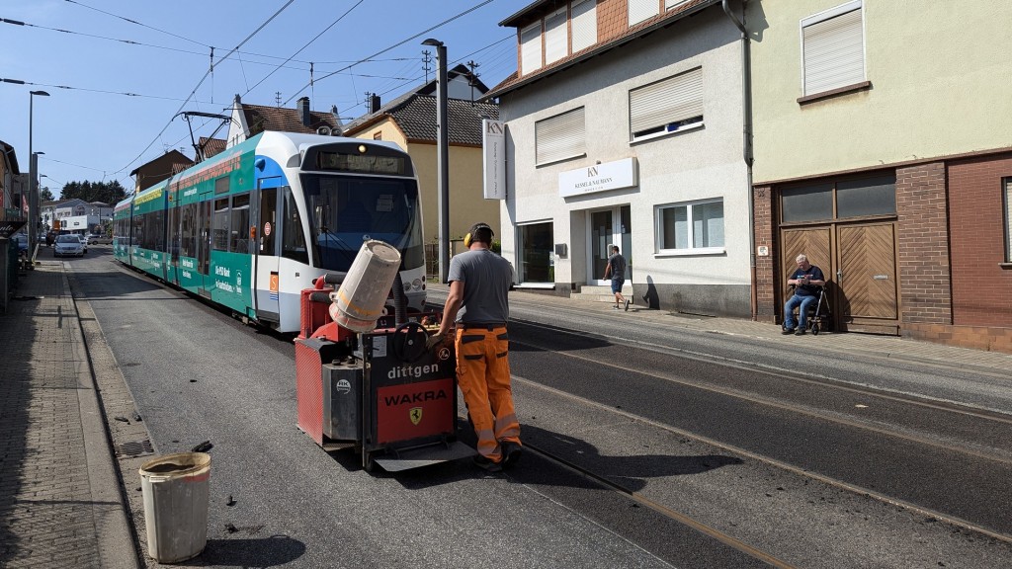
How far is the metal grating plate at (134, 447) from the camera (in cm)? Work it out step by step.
Edges: (115, 452), (152, 447)
Actual size ≈ 31.6 cm
Apparent size = √((152 - 115)² + (452 - 447)²) = 37 px
Focal length ≈ 680 px
Depth = focal length · actual size / apparent size = 680 · 31.6 / 37 = 580.8 cm
